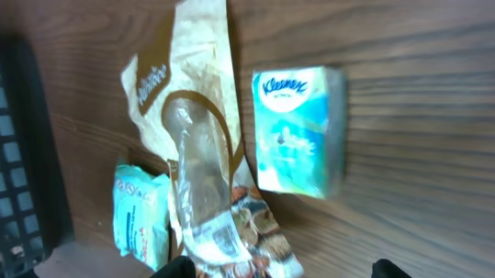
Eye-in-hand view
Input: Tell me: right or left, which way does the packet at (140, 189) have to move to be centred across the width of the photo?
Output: Right.
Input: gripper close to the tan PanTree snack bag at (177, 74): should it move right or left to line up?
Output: Left.
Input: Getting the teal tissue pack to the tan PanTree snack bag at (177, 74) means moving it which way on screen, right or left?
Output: Left.
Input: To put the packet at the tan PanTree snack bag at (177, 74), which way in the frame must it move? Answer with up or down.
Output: Up.
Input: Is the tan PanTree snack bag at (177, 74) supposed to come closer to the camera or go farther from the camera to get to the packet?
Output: Farther.
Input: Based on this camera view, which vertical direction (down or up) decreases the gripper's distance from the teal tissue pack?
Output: Up.
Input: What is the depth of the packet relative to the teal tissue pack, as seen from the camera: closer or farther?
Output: Farther.
